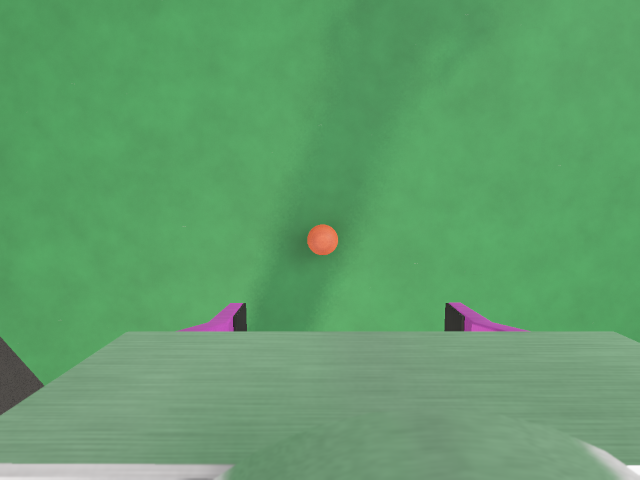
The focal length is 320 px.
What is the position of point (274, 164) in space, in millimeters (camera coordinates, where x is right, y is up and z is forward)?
(-54, 90, 388)

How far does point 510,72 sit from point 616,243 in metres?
0.248

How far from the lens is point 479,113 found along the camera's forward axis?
1.247 feet

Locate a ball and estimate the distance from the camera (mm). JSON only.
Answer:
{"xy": [322, 239], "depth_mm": 364}

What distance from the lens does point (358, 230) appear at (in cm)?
39.9

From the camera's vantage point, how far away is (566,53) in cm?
37.1

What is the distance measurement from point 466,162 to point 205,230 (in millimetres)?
327

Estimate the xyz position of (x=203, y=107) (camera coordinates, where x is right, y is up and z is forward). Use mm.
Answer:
(-136, 155, 379)

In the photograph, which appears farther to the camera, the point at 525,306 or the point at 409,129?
the point at 525,306

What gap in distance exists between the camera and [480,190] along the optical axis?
0.392 metres

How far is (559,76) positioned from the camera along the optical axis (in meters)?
0.375

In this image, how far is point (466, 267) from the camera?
40.5 centimetres

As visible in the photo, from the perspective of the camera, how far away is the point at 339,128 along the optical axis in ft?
1.254

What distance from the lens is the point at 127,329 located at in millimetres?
416

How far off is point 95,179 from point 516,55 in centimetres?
51.5

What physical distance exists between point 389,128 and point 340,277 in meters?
0.189

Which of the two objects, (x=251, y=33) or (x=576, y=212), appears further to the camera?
(x=576, y=212)
